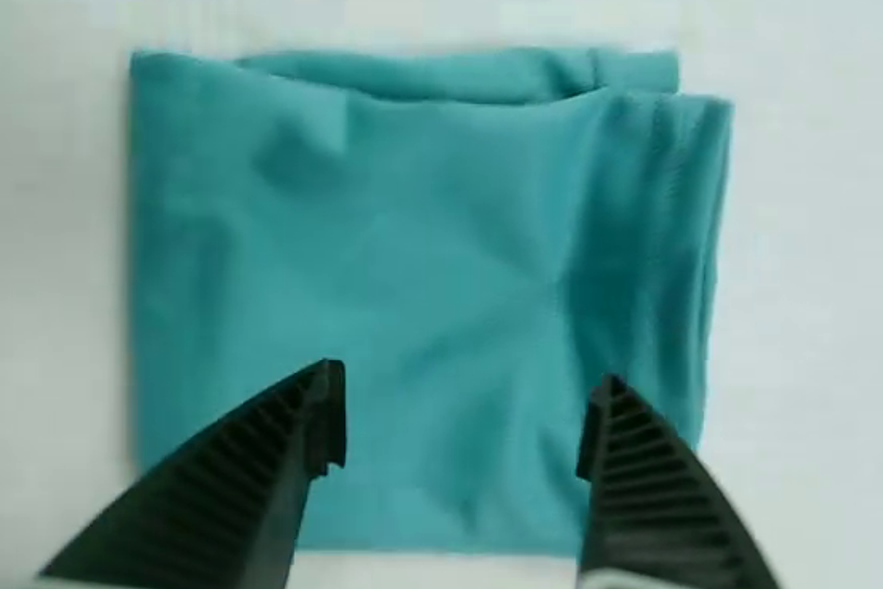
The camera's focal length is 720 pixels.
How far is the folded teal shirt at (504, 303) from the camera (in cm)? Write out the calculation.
Actual span ≈ 16.2 cm
Opposite edges: (128, 303), (711, 303)
Span in the image = 711 - 128 = 583 px
Depth = focal length × actual span / span in the image = 720 × 16.2 / 583 = 20.0 cm
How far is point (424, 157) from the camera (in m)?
0.200
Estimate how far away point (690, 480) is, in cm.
9.8
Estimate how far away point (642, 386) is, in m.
0.201
